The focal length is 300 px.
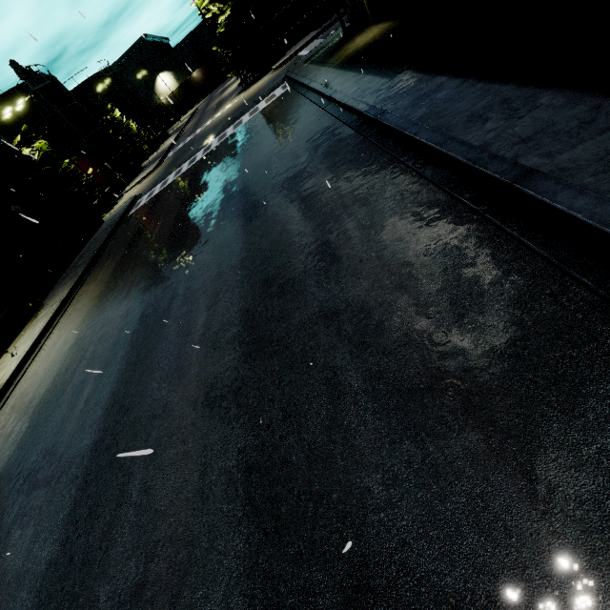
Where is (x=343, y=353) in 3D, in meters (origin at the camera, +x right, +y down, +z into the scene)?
(0.51, 0.64, 4.06)

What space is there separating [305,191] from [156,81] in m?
90.6

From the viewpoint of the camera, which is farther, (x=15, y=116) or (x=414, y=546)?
(x=15, y=116)

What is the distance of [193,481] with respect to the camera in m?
4.09

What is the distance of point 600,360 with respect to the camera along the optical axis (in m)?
2.56

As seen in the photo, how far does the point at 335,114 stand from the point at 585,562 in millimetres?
11739

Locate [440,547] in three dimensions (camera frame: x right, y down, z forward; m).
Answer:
(1.06, 1.89, 2.38)

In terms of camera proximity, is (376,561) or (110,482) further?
(110,482)

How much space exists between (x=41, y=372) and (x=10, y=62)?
52.1 meters

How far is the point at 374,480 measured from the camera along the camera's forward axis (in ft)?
9.59

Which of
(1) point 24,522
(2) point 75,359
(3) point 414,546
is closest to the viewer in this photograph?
(3) point 414,546

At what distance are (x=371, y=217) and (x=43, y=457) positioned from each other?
8.68 m

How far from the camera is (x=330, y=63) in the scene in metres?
15.5

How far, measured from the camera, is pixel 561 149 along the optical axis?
3846 mm

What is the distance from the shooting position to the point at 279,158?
36.1ft

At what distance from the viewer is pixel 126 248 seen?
1581 cm

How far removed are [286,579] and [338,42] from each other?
23.8 m

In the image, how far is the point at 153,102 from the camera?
76.2m

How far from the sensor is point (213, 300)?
276 inches

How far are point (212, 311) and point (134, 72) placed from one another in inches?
3689

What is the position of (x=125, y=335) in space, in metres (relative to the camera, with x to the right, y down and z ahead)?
(-5.03, 0.87, 8.53)

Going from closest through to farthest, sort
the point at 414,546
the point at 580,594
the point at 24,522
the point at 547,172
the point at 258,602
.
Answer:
the point at 580,594 < the point at 414,546 < the point at 258,602 < the point at 547,172 < the point at 24,522

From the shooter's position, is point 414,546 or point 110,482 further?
point 110,482
